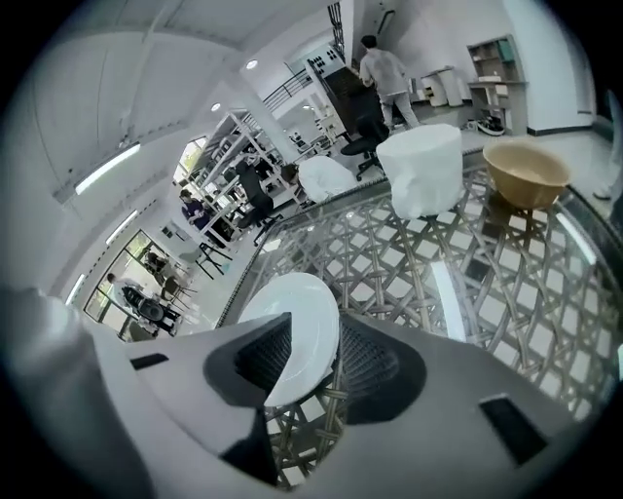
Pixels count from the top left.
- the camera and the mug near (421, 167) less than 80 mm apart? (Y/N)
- N
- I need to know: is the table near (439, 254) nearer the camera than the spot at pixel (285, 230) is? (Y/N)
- Y
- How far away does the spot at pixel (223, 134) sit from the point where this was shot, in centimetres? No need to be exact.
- Approx. 212 cm
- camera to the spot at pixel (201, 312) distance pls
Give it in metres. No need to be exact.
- Approx. 2.02 m
